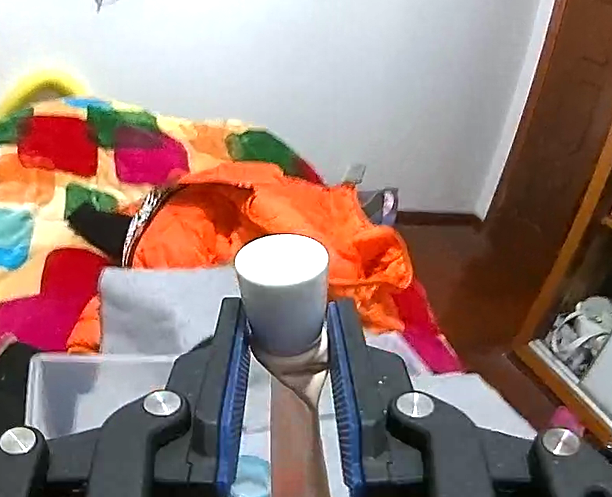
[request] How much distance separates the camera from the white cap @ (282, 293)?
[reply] 0.3ft
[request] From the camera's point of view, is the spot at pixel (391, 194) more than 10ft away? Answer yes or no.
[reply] No
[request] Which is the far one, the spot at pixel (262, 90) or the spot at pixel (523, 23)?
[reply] The spot at pixel (523, 23)
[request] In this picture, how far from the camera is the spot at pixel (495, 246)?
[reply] 8.1ft
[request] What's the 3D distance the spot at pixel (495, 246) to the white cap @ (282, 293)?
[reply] 8.4ft
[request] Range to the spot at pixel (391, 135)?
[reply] 7.0ft
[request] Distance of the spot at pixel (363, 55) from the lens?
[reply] 6.1ft
